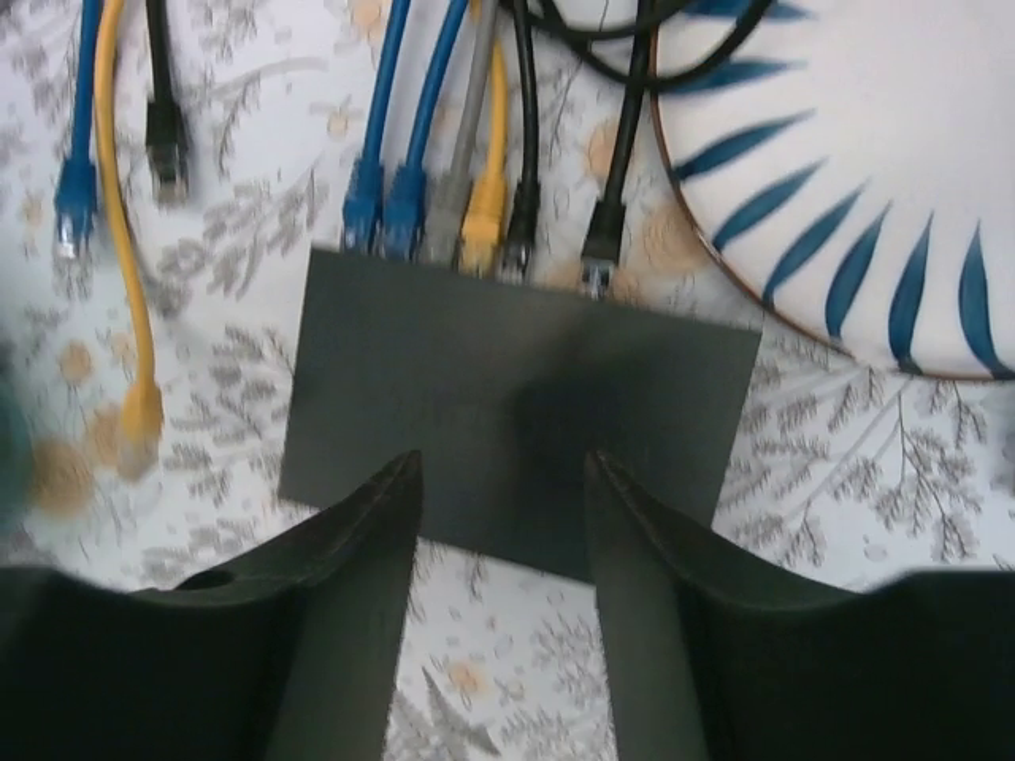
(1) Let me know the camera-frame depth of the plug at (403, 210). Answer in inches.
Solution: 8.9 inches.
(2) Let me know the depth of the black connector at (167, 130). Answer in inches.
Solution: 9.6 inches.
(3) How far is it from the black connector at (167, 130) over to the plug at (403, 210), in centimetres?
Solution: 10.6 centimetres.
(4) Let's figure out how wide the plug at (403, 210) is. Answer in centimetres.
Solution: 1.4 centimetres.
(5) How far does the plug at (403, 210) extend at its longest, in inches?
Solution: 1.3 inches.
